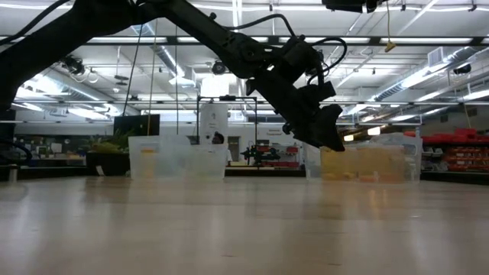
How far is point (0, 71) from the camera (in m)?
0.38
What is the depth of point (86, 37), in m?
0.43
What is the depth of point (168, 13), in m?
0.44
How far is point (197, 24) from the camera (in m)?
0.45
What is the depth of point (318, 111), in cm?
42.5
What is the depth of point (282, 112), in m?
0.47
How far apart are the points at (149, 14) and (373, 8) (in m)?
0.46
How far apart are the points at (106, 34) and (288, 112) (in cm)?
36.2
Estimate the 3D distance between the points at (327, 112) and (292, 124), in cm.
9.2
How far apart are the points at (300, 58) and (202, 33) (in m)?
0.18
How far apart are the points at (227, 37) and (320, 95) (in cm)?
20.5
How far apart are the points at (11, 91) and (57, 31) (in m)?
0.12
